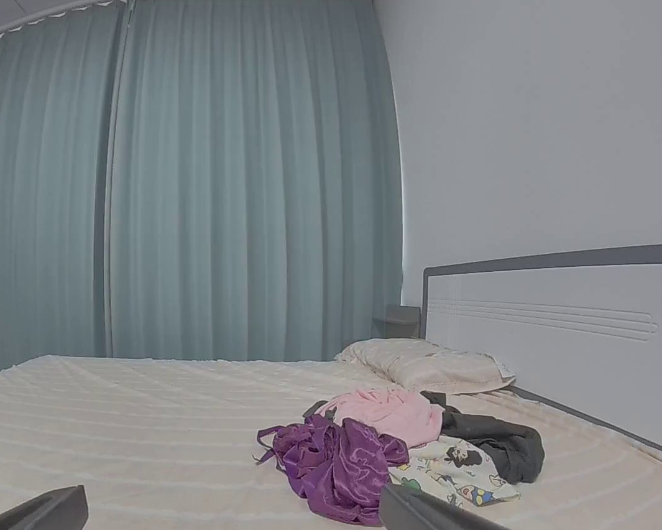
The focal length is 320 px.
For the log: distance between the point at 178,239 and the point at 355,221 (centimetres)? approx. 102.7 centimetres
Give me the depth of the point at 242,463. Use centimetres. approx. 49.9 centimetres
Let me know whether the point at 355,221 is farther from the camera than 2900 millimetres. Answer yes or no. no
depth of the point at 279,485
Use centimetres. approx. 43.8 centimetres
